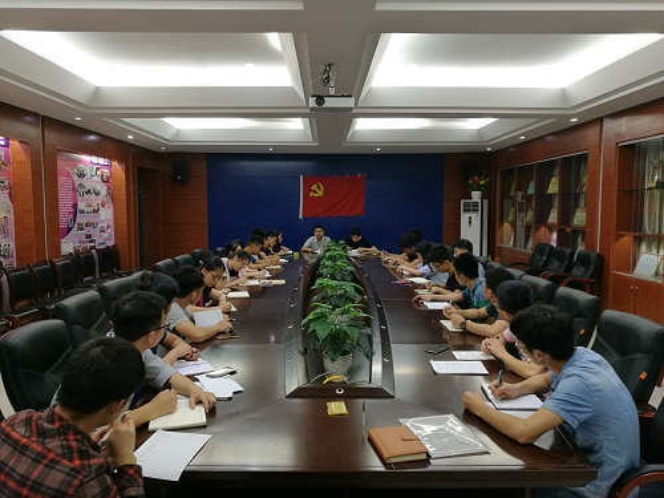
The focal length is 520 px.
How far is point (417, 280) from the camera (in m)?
5.787
